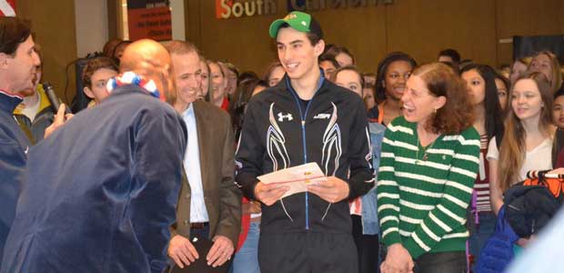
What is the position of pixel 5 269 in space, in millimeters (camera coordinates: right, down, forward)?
(-958, 462, 2543)

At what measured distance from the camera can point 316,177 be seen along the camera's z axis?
11.5 ft

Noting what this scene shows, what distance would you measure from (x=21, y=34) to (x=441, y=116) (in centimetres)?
231

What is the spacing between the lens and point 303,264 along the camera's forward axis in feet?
11.6

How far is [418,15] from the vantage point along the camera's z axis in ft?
37.7

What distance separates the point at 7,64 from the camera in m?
3.20

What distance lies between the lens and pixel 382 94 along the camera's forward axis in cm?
556

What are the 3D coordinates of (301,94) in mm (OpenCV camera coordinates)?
(102, -220, 3811)

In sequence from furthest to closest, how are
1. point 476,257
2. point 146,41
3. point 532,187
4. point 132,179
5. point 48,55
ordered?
point 48,55
point 476,257
point 532,187
point 146,41
point 132,179

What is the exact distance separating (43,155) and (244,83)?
3.85 metres

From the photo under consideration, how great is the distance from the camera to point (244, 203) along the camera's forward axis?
455cm

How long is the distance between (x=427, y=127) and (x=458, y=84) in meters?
0.32

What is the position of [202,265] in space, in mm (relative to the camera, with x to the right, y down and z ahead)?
(-414, 670, 3814)

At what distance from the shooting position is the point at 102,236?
2.45 meters

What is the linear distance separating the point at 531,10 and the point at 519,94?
22.0 feet

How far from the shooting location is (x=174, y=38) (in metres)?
7.62

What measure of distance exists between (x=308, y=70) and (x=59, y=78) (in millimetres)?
6115

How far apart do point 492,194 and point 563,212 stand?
4127 millimetres

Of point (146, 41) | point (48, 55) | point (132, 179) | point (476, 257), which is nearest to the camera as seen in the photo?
point (132, 179)

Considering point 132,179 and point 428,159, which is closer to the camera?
point 132,179

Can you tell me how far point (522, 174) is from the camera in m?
4.55

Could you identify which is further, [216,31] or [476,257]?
[216,31]

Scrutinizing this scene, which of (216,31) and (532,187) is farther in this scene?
(216,31)
